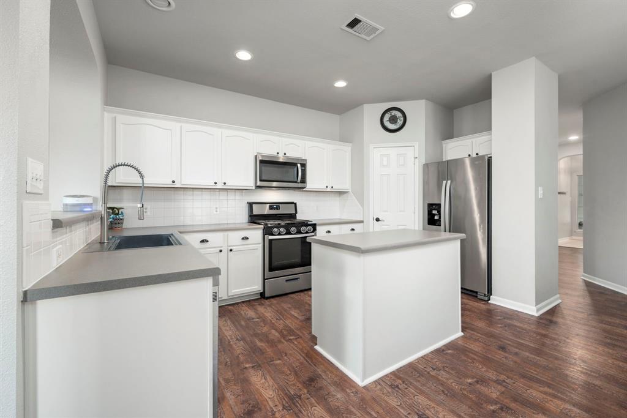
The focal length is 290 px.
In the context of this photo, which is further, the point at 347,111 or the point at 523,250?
the point at 347,111

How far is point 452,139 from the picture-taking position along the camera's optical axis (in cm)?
428

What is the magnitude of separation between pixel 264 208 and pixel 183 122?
1444 mm

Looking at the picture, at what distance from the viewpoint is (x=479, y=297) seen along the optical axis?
11.1 feet

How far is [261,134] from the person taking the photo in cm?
375

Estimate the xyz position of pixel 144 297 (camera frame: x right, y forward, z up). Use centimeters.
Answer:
(-62, 105, -32)

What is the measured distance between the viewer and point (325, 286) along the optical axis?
2.15 metres

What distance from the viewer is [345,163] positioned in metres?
4.59

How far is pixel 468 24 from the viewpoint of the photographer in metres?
2.40

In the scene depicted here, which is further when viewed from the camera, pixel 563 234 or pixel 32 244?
pixel 563 234

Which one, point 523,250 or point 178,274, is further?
point 523,250

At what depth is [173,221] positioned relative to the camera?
3459 mm

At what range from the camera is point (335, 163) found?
448 cm

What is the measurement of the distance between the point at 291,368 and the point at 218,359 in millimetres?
570

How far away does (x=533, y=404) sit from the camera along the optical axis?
63.5 inches

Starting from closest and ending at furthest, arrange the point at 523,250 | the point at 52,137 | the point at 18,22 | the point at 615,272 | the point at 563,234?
1. the point at 18,22
2. the point at 52,137
3. the point at 523,250
4. the point at 615,272
5. the point at 563,234

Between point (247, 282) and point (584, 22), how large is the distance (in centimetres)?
398

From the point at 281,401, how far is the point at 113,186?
8.99ft

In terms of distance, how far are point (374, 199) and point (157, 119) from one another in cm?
302

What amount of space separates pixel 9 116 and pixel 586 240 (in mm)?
5922

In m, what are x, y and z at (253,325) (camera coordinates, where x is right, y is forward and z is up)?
(-0.57, 2.70, -1.10)

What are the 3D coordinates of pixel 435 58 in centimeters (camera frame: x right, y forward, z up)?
(128, 300, 158)

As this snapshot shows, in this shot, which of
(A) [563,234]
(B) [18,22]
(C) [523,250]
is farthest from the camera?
(A) [563,234]
